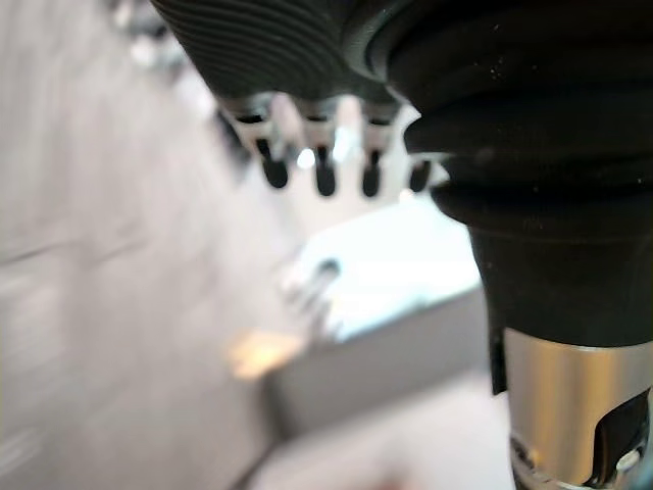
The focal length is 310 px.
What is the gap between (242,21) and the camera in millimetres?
73

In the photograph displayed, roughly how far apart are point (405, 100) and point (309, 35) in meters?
0.028

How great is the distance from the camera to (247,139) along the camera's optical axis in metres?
0.155

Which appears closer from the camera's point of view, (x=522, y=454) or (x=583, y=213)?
(x=583, y=213)

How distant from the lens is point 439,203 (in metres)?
0.078

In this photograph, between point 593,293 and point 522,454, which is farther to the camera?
point 522,454

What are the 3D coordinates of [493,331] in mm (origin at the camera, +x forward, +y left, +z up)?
(84, -43, -20)

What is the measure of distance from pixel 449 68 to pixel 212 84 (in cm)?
7.9

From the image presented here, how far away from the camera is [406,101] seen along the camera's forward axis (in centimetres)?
7.3

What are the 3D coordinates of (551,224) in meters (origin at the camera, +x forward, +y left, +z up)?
(0.053, -0.037, 0.006)

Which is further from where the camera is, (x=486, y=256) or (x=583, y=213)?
(x=486, y=256)

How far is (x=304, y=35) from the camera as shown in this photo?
74 millimetres

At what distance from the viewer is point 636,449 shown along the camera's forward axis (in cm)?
6.9

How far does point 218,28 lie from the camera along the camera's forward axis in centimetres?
7.5

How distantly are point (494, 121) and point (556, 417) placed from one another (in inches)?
2.77

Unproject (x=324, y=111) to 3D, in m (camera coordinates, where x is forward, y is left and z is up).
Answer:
(0.115, 0.004, 0.054)

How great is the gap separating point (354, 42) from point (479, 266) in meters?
0.061

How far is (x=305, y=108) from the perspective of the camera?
0.369 feet

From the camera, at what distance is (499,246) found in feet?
0.223

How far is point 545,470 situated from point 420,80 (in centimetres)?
10.1

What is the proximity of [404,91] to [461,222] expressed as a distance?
0.107ft
